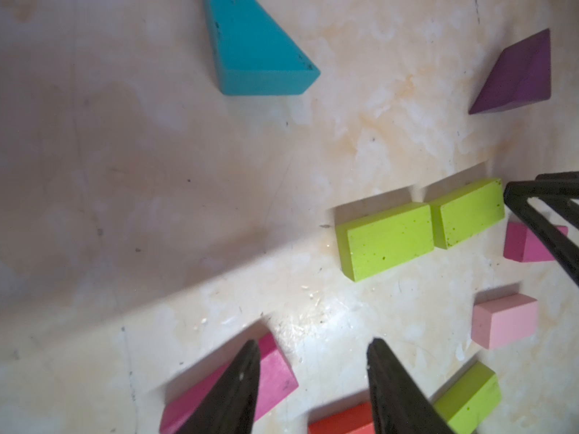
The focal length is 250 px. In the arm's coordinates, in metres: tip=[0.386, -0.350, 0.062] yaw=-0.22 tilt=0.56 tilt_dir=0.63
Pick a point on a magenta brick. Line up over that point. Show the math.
Magenta brick: pixel (273, 373)
Going straight down, the gripper lands at: (281, 305)
Offset right in the picture ≈ -0.008 m
Offset up in the picture ≈ -0.027 m
Picture right, in the arm's axes = (cos(yaw), sin(yaw)) = (cos(-0.22), sin(-0.22)) = (0.976, -0.218)
Picture up, in the arm's axes = (-sin(yaw), cos(yaw)) = (0.218, 0.976)
Move = offset right × picture right + offset up × picture up = -0.008 × (0.976, -0.218) + (-0.027) × (0.218, 0.976) = (-0.014, -0.025) m
Target = tip + move = (0.386, -0.350) + (-0.014, -0.025) = (0.372, -0.375) m
Length of the move = √((-0.014)² + (-0.025)²) = 0.029 m
Lined up before the move (within 0.02 m)? 0.029 ≥ 0.02, so no
